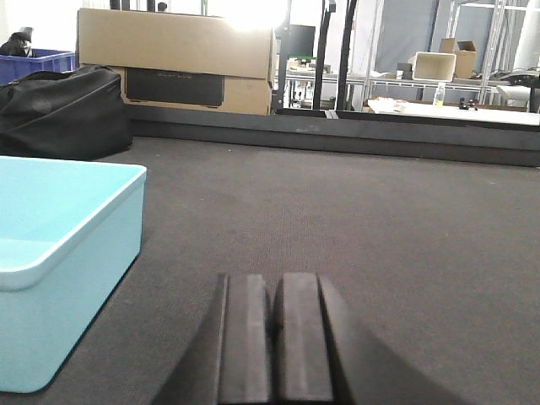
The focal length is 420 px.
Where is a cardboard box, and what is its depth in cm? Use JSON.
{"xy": [175, 51], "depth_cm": 103.3}
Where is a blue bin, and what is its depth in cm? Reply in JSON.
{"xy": [72, 214], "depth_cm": 48.4}
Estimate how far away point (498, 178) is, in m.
0.89
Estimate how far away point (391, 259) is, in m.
0.52
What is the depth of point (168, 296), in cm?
41.3
